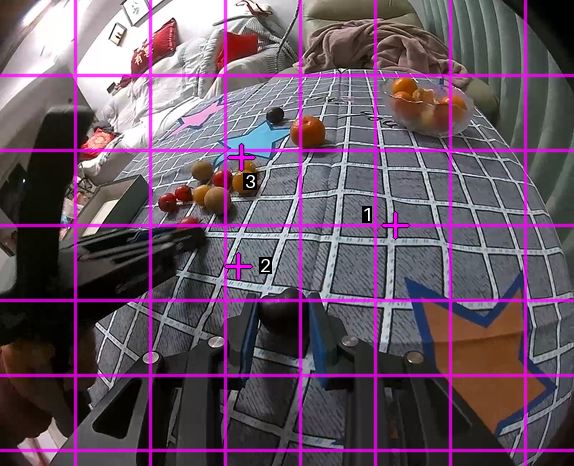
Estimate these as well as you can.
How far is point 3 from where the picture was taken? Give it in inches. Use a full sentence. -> The distance from the camera to point 3 comes out to 9.8 inches.
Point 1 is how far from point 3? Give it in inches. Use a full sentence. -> A straight line from point 3 to point 1 would be 7.5 inches long.
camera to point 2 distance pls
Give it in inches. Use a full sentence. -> The depth of point 2 is 6.3 inches.
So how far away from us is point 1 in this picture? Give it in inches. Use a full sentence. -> The scene depth at point 1 is 5.5 inches.
